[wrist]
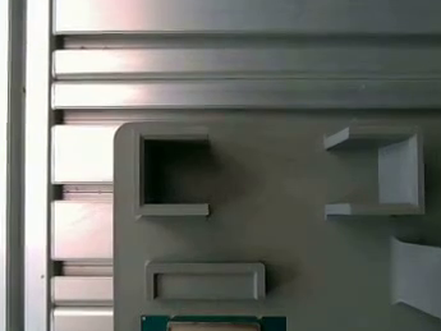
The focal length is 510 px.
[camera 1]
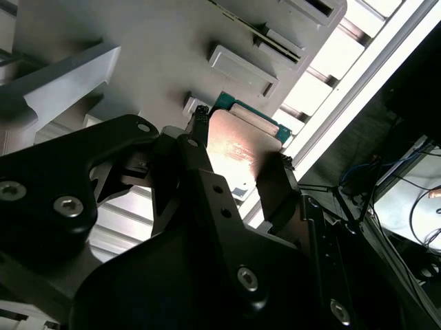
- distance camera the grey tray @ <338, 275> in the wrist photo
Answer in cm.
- 25.9 centimeters.
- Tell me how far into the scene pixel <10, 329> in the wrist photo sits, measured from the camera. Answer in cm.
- 25.4 centimeters.
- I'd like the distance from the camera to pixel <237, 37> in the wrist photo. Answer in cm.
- 27.3 centimeters.
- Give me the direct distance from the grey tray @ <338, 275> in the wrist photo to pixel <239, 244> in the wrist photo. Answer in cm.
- 5.2 centimeters.
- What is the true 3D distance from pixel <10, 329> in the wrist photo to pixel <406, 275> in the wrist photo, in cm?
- 20.2 centimeters.
